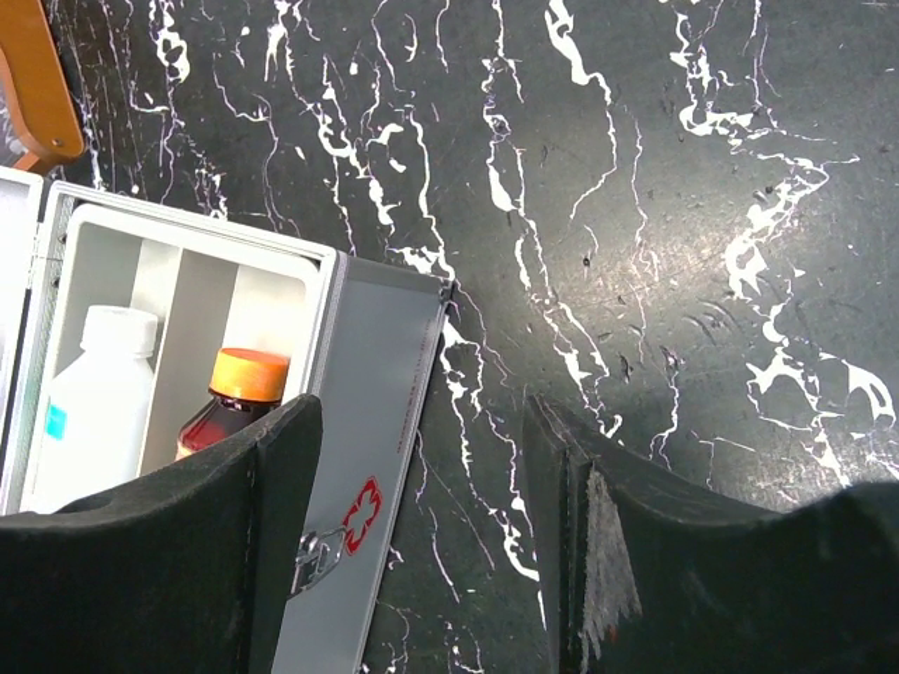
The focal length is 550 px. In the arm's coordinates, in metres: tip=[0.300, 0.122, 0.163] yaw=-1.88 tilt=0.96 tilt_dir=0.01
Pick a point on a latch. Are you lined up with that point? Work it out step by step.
Latch: pixel (319, 553)
Spot straight below the gripper: (546, 377)
Error right in the picture ≈ -0.074 m
Error up in the picture ≈ -0.070 m
Picture right, in the arm's axes = (cos(yaw), sin(yaw)) = (cos(-1.88), sin(-1.88)) = (-0.304, -0.953)
Picture up, in the arm's axes = (-sin(yaw), cos(yaw)) = (0.953, -0.304)
Move = error right × picture right + error up × picture up = -0.074 × (-0.304, -0.953) + (-0.070) × (0.953, -0.304) = (-0.044, 0.092) m
New position = tip + move = (0.300, 0.122) + (-0.044, 0.092) = (0.256, 0.214) m
Length of the move = √((-0.044)² + 0.092²) = 0.102 m
Lined up (within 0.02 m)? 0.102 ≥ 0.02, so no
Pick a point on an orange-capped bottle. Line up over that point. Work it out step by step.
Orange-capped bottle: pixel (247, 378)
Spot straight below the gripper: (546, 377)
Error right in the picture ≈ -0.095 m
Error up in the picture ≈ 0.003 m
Picture right, in the arm's axes = (cos(yaw), sin(yaw)) = (cos(-1.88), sin(-1.88)) = (-0.304, -0.953)
Picture up, in the arm's axes = (-sin(yaw), cos(yaw)) = (0.953, -0.304)
Move = error right × picture right + error up × picture up = -0.095 × (-0.304, -0.953) + 0.003 × (0.953, -0.304) = (0.032, 0.090) m
New position = tip + move = (0.300, 0.122) + (0.032, 0.090) = (0.332, 0.212) m
Length of the move = √(0.032² + 0.090²) = 0.096 m
Lined up already (within 0.02 m)? 0.096 ≥ 0.02, so no
